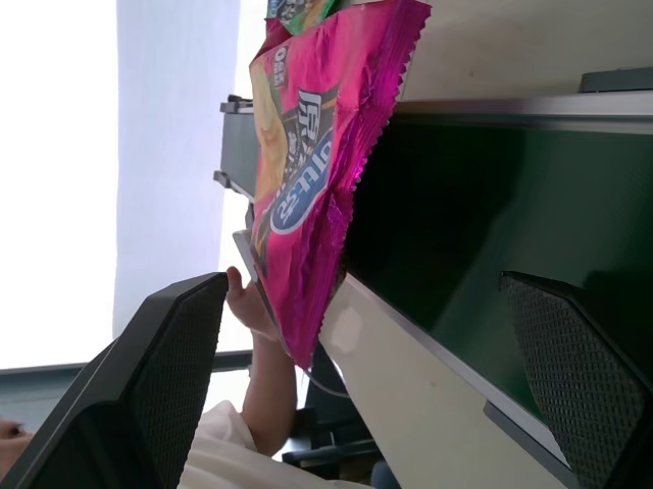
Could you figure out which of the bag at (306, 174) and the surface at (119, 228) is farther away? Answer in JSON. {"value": "surface at (119, 228)"}
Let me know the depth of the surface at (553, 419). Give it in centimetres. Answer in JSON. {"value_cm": 8.0}
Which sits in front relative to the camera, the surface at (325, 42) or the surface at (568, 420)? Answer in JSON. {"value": "surface at (568, 420)"}
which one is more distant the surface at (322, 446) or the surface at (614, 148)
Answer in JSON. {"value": "surface at (322, 446)"}
